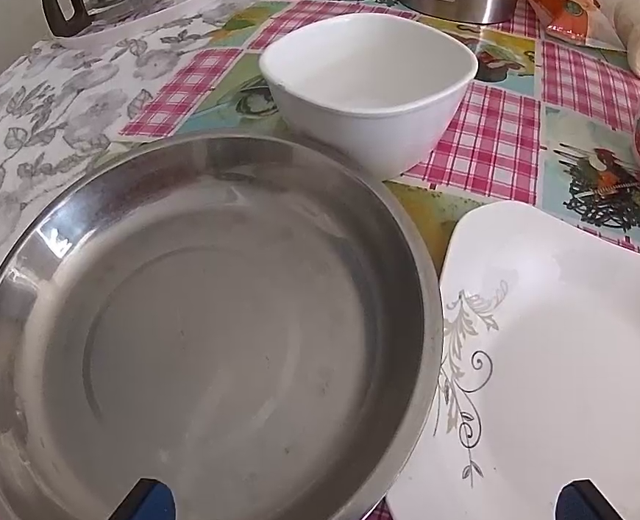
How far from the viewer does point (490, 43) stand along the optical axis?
35.9 centimetres

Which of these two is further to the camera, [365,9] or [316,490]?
[365,9]

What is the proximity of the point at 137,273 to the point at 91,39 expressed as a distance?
1.215 feet

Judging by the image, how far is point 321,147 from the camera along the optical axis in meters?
0.230

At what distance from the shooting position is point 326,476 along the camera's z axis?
0.163 meters

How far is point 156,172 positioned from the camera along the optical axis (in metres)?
0.250

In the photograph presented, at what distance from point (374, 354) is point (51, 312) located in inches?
7.16

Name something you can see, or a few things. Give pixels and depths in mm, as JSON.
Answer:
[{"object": "steel pan", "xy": [203, 364], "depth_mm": 201}]

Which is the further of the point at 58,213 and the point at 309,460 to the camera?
the point at 58,213

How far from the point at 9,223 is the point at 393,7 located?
0.396m

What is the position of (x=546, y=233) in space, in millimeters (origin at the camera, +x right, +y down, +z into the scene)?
(107, -17, 198)

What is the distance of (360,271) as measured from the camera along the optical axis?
0.216m

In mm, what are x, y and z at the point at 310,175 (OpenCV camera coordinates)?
(-5, -44, 233)

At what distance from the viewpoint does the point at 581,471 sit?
0.152 meters

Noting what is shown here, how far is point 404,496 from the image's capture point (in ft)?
0.436

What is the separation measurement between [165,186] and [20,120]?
0.260 metres

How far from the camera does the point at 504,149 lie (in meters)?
0.272

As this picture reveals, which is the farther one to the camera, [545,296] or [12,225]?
[12,225]
